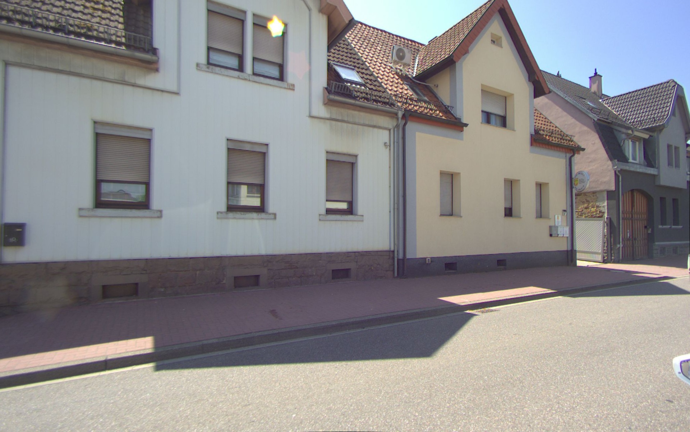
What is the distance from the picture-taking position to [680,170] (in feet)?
67.8

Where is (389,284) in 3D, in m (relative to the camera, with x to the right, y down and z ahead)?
(1.00, 1.53, 8.55)

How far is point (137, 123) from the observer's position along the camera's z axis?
6853 millimetres

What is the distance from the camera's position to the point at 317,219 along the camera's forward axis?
885 centimetres

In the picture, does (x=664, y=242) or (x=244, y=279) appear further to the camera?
(x=664, y=242)

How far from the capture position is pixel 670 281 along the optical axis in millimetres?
10186

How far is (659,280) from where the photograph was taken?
10.3 metres

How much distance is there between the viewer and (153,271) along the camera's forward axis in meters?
6.99

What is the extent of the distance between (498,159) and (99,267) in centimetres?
1177

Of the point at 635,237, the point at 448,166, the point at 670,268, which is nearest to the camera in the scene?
the point at 448,166

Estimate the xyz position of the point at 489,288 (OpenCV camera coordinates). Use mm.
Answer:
(3304, 1552, 8238)

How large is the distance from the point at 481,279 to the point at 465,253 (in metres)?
1.90

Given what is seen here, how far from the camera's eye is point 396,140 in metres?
10.0

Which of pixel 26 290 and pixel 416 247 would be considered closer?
pixel 26 290

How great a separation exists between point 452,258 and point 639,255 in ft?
46.7

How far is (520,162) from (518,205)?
59.9 inches

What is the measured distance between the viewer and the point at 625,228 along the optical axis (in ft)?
59.1

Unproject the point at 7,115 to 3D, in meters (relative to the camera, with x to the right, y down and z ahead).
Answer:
(-5.72, -1.66, 5.94)

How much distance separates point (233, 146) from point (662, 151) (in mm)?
23173

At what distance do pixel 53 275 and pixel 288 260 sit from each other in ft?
14.3

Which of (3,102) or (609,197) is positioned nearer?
(3,102)

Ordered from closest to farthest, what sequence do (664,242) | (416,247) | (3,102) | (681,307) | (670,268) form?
(3,102) < (681,307) < (416,247) < (670,268) < (664,242)

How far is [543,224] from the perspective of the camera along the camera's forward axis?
13699 millimetres
